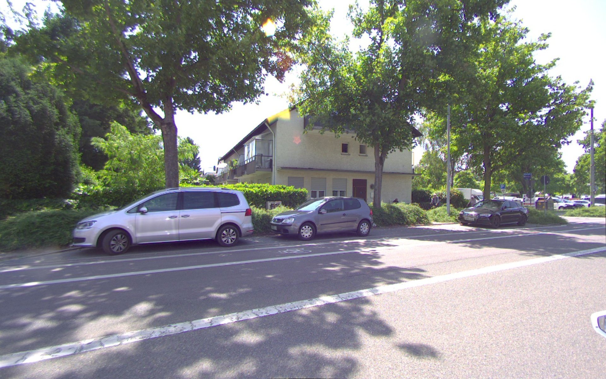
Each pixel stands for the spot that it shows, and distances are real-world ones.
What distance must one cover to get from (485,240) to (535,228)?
6.57 m

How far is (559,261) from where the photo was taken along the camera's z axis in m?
6.74

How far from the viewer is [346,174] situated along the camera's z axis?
80.0 ft

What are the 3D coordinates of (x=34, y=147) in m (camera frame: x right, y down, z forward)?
(-10.33, -1.61, 11.87)

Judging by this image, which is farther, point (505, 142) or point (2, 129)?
point (505, 142)

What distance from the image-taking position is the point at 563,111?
1847cm

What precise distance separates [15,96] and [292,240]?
11373 mm

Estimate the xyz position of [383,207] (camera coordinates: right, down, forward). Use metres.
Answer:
(4.07, 0.80, 16.16)

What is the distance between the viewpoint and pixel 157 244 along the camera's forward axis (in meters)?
8.98

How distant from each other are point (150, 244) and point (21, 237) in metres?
3.30

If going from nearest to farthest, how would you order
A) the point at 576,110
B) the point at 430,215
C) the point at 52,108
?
the point at 52,108 < the point at 430,215 < the point at 576,110

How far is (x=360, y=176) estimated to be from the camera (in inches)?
979

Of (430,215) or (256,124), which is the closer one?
(430,215)

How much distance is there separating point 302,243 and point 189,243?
3364 mm

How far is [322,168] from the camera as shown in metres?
22.4

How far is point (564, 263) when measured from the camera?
6.63 metres

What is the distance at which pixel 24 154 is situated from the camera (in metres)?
11.5

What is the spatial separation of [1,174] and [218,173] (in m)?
32.4

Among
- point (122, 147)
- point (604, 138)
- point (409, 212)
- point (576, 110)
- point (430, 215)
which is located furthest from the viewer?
point (604, 138)

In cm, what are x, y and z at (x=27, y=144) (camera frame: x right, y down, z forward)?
(-1043, -171, 1167)

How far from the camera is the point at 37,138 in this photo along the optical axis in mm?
12156

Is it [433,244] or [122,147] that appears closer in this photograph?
[433,244]

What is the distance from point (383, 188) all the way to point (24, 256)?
74.2 feet
